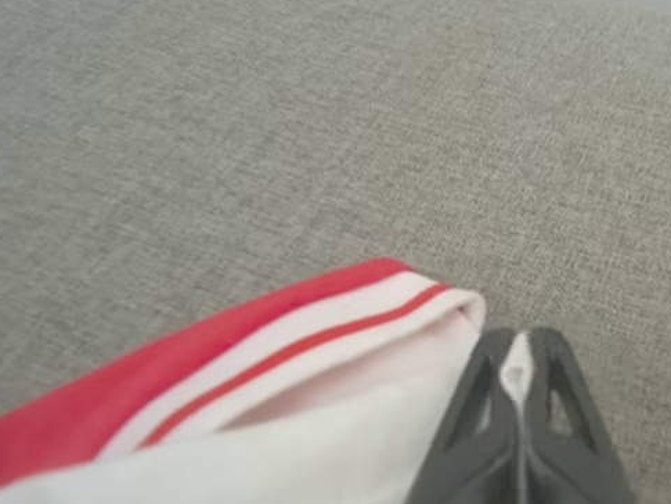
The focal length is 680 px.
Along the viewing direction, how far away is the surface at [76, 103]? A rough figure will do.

185 mm

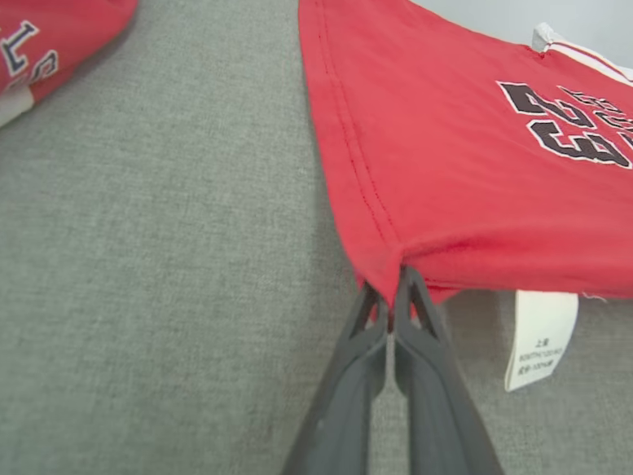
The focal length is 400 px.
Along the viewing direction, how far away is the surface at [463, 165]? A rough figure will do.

180 mm

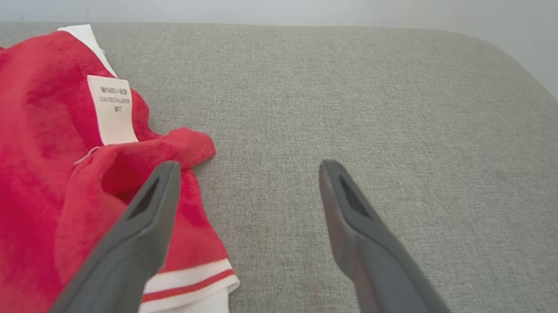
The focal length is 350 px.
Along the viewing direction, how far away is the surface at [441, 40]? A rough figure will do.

384 mm

